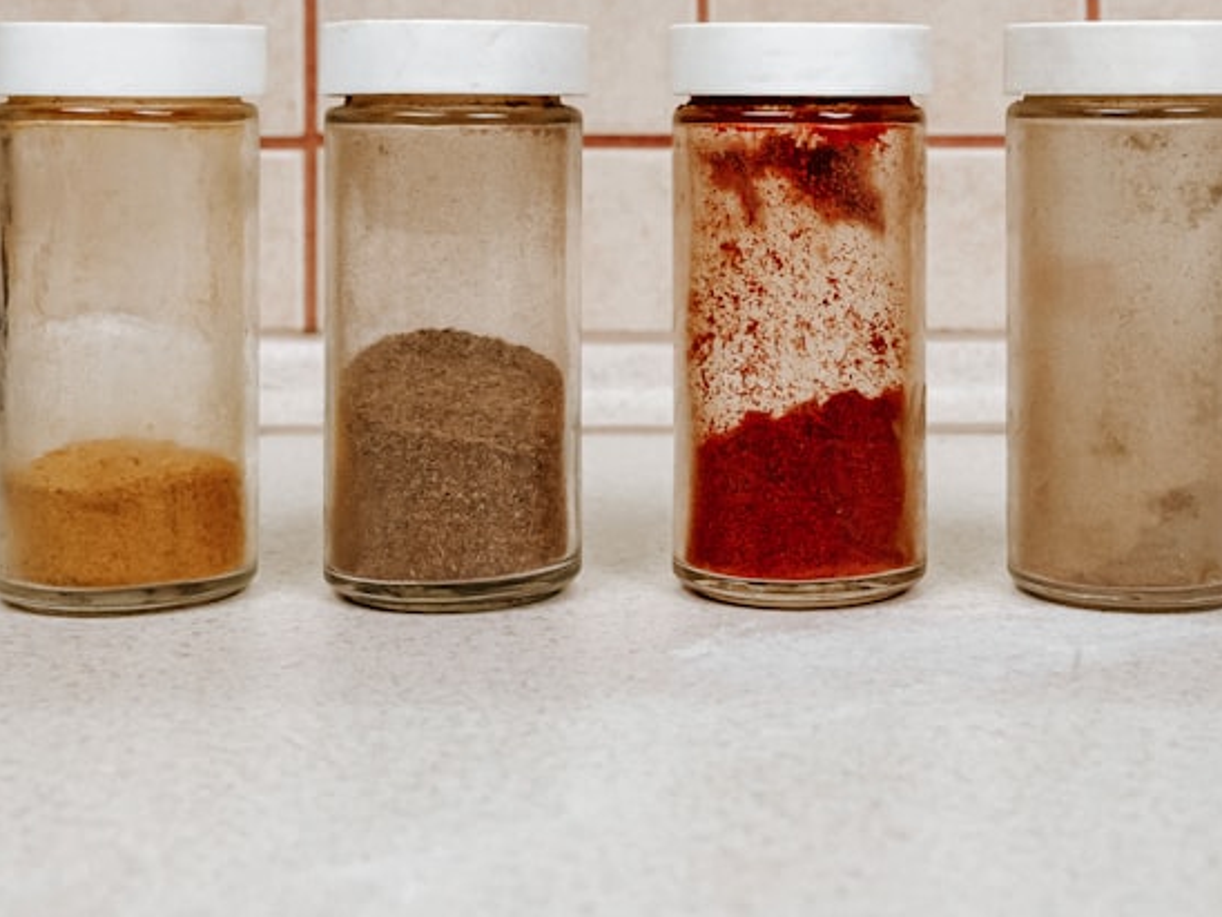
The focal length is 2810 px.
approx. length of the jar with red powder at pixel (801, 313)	4.2 in
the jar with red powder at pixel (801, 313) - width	1.8 in
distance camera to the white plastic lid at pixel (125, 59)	20.2 in
